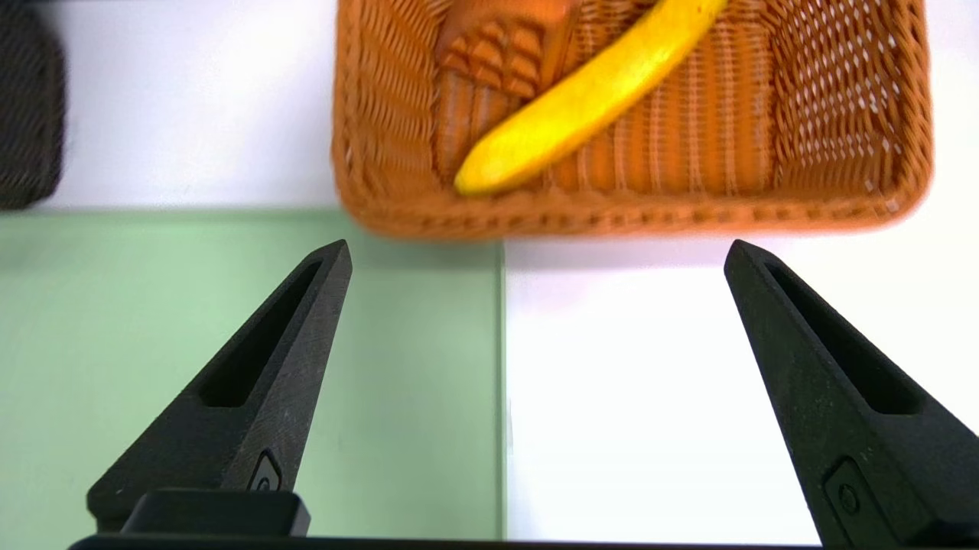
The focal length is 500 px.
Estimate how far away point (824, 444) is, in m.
0.08
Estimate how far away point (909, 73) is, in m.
0.24
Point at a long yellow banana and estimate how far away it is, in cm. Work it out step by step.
Position in the image: (552, 127)
Opposite edges: (575, 72), (612, 121)
Apparent span = √((612 − 575)² + (121 − 72)²) = 61 px
Physical span ≈ 3.8 cm
Distance from the camera = focal length × physical span ÷ apparent span = 500 × 3.8 ÷ 61 = 31.1 cm
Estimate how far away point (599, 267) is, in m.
0.33
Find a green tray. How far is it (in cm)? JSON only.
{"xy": [134, 287], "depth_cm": 34.1}
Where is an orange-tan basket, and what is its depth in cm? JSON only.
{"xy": [776, 140], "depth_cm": 31.3}
